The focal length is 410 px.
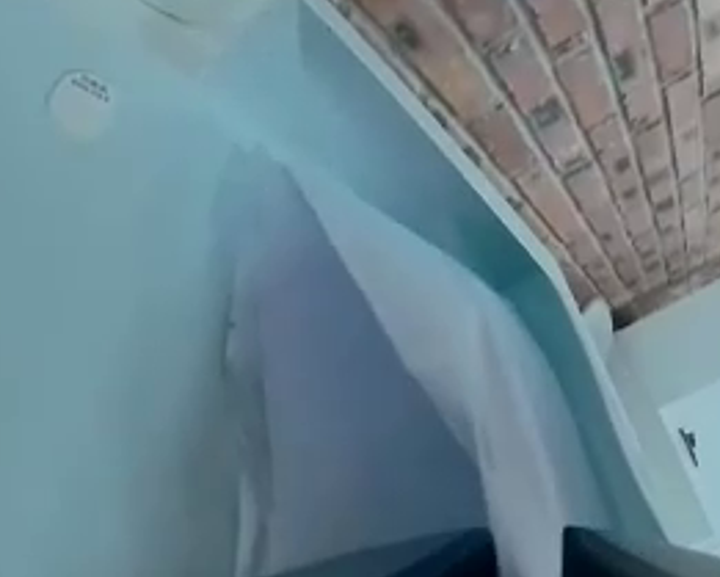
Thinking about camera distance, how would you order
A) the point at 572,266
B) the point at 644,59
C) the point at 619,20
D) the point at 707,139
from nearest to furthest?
the point at 619,20 < the point at 644,59 < the point at 707,139 < the point at 572,266

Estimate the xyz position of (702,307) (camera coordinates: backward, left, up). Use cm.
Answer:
(-84.0, -88.5, -3.8)

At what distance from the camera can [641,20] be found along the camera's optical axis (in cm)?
34.4

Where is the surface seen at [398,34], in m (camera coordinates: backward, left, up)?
(-0.370, -0.022, 0.237)

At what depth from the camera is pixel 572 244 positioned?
71.6cm

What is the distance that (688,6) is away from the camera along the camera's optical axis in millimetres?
320

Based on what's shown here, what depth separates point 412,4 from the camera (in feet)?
1.13

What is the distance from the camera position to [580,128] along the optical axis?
1.568ft

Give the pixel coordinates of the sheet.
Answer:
[451, 371]

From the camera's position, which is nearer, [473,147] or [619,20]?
[619,20]

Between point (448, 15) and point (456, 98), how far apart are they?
9.7 centimetres

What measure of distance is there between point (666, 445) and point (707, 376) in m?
0.22

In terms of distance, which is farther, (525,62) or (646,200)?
(646,200)

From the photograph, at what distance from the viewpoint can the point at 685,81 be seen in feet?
1.34

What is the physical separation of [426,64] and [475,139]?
0.403 feet

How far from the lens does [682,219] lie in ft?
2.27

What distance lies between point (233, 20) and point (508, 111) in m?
0.36

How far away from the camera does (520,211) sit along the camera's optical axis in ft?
2.02
